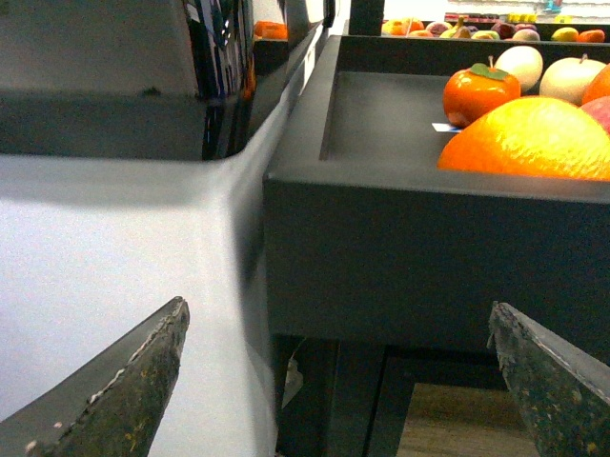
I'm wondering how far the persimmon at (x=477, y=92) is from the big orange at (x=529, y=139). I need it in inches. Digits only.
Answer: 8.5
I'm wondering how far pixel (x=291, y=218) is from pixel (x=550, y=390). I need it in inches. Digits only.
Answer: 4.3
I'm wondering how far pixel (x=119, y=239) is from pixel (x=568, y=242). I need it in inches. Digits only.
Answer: 7.6
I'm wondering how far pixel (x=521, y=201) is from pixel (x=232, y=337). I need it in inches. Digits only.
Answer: 6.1
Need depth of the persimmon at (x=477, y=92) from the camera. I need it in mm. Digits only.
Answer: 373
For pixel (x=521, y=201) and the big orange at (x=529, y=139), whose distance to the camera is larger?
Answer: big orange at (x=529, y=139)
